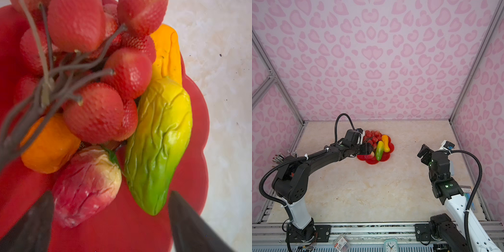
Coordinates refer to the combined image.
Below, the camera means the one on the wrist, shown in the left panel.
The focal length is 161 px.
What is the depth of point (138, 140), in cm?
13.7
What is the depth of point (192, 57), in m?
0.286
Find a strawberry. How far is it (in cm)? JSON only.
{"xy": [87, 183], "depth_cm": 13.4}
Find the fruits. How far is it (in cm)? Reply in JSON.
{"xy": [94, 113], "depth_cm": 9.6}
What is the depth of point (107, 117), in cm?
9.8
